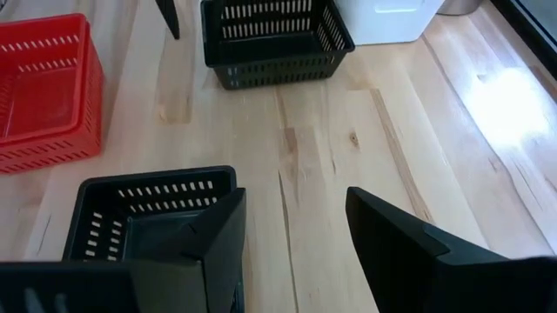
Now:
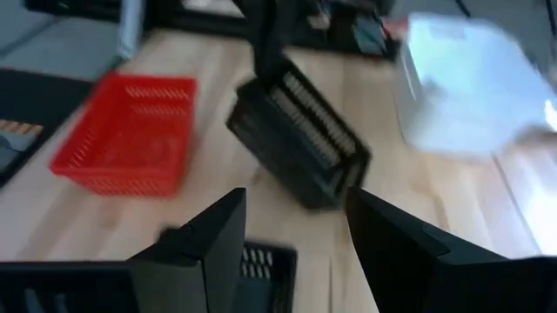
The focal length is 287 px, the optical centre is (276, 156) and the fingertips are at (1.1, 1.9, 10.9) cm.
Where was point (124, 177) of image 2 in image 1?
[31, 147]
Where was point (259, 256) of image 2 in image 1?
[200, 185]
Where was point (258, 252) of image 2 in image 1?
[199, 183]
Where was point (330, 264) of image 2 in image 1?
[280, 179]
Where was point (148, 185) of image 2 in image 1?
[64, 149]
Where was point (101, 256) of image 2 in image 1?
[31, 236]
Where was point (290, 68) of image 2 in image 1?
out of view
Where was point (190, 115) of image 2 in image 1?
[88, 58]
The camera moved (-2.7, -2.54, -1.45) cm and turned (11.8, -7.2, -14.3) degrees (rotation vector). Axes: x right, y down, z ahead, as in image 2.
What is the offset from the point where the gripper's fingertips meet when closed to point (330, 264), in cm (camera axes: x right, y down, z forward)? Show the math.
Match in image 1: (280, 179)
Lens distortion: small
Corrected for the turn = (280, 179) rotated by (-11.8, 7.2, 14.3) degrees = (303, 245)
Shift in x = 303 - 330 = -27 px
Pixels from centre = 303 - 276 = 27 px
Depth = (focal length × move right - pixels from centre × move ahead) / shift = (287 × (-2.7) - 27 × (-1.45)) / (-27) = (-774.9 - (-39.15)) / (-27) = -735.75 / (-27) = 27.2 cm
Right of the camera = (x - centre x) × depth / focal length = (330 - 276) × 27.2 / 287 = 5.1 cm
Down from the camera = (y - centre y) × depth / focal length = (264 - 156) × 27.2 / 287 = 10.2 cm
Offset = (right, down, depth) - fingertips = (5.1, 10.2, 27.2) - (1.1, 1.9, 10.9) = (4.0, 8.3, 16.3) cm
Between the fingers? no
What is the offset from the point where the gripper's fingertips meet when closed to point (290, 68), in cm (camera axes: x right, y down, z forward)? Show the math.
Match in image 1: out of view, so can't triangulate
Depth ≈ 28.5 cm
Right of the camera = (x - centre x) × depth / focal length = (290 - 276) × 28.5 / 287 = 1.4 cm
Down from the camera = (y - centre y) × depth / focal length = (68 - 156) × 28.5 / 287 = -8.7 cm
Offset = (right, down, depth) - fingertips = (1.4, -8.7, 28.5) - (1.1, 1.9, 10.9) = (0.3, -10.6, 17.6) cm
Between the fingers? no
